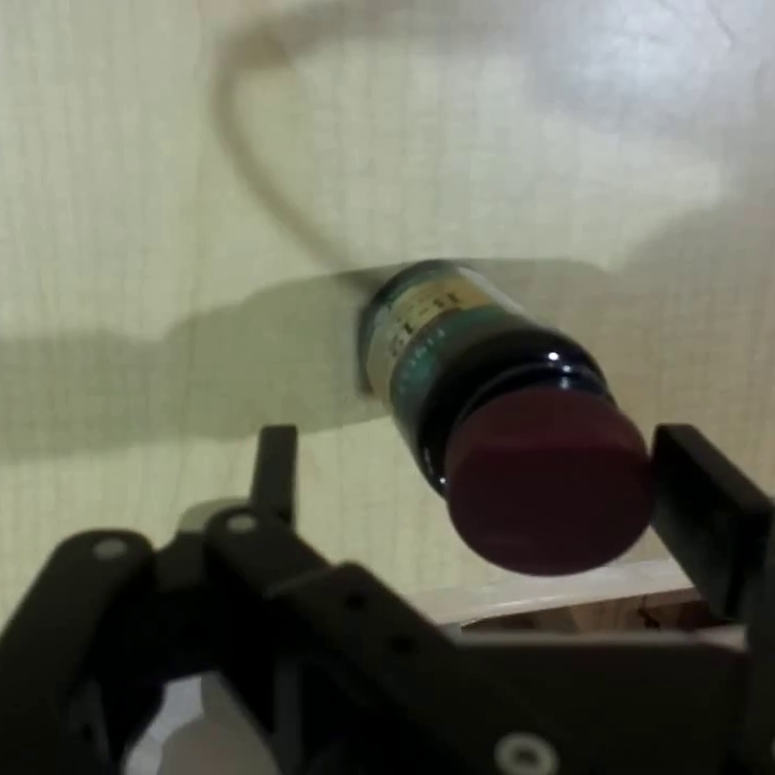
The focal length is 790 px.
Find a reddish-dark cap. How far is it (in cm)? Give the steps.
Location: (548, 464)
Edge pixels: (447, 481), (650, 481)
Span in the image = 650 - 447 = 203 px
True span ~ 3.9 cm
Distance from the camera = focal length * true span / span in the image = 790 * 3.9 / 203 = 15.2 cm
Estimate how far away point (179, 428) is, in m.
0.239
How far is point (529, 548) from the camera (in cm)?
16.0
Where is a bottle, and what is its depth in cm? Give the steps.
Location: (490, 385)
Edge pixels: (419, 467), (595, 361)
Span in the image = sqrt((595 - 419)**2 + (467 - 361)**2) = 205 px
True span ~ 4.5 cm
Distance from the camera = focal length * true span / span in the image = 790 * 4.5 / 205 = 17.3 cm
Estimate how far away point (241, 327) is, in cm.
23.0
